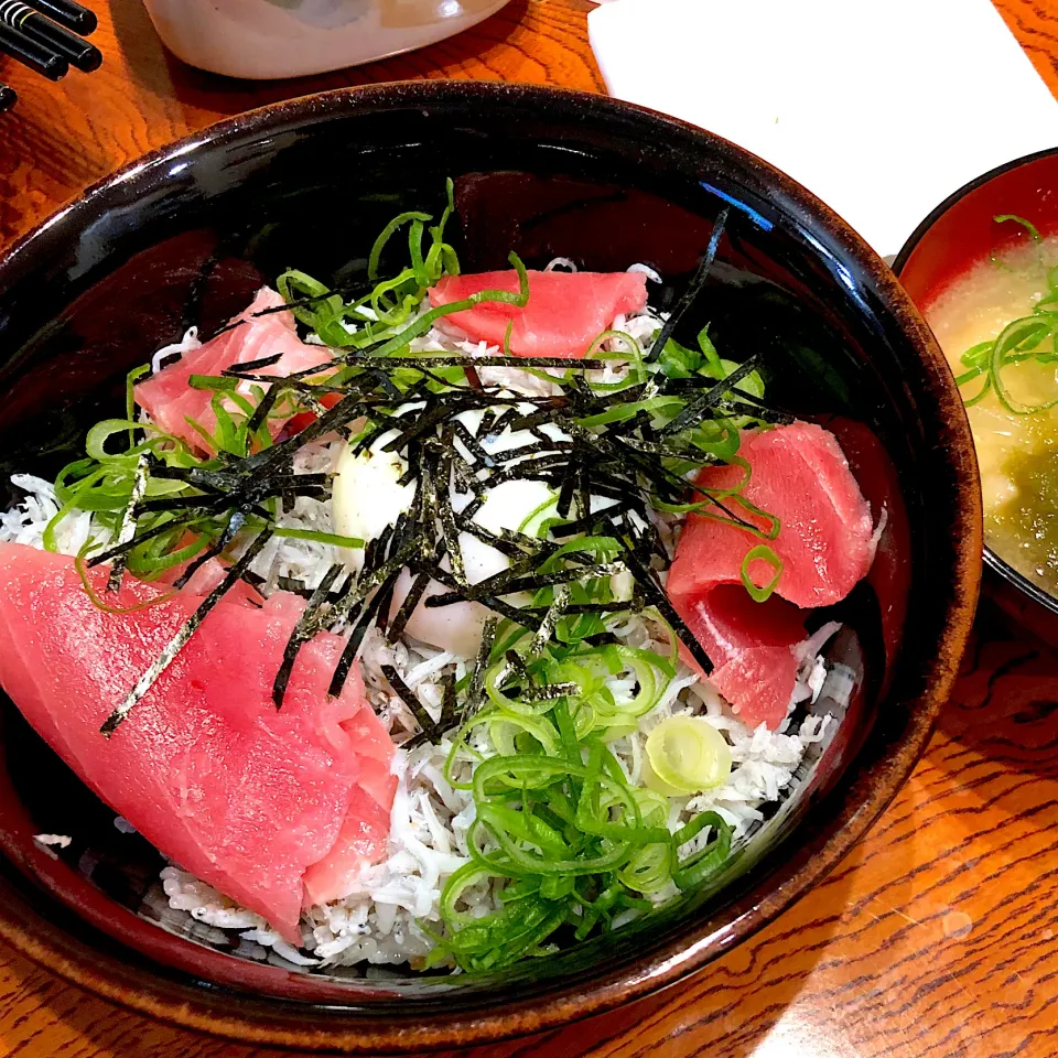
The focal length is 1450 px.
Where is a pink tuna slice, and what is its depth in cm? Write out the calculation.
Pixel: (801, 548)
Edge pixels: (729, 700), (817, 427)
Span in pixels = sqrt((817 - 729)^2 + (700 - 427)^2) = 287 px
Physical span: about 5.2 cm
Depth = focal length * physical span / span in pixels = 1450 * 5.2 / 287 = 26.3 cm
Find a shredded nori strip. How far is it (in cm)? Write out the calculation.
Pixel: (183, 637)
Edge pixels: (104, 734), (269, 531)
Span in pixels = sqrt((269 - 104)^2 + (734 - 531)^2) = 262 px
Physical span: about 4.5 cm
Depth = focal length * physical span / span in pixels = 1450 * 4.5 / 262 = 24.9 cm
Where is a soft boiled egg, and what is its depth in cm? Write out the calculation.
Pixel: (391, 498)
Edge pixels: (349, 445), (488, 615)
Span in pixels = sqrt((488 - 349)^2 + (615 - 445)^2) = 220 px
Physical span: about 4.1 cm
Depth = focal length * physical span / span in pixels = 1450 * 4.1 / 220 = 27.0 cm
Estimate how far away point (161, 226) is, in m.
0.27
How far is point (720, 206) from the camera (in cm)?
27.2
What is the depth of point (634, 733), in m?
0.26
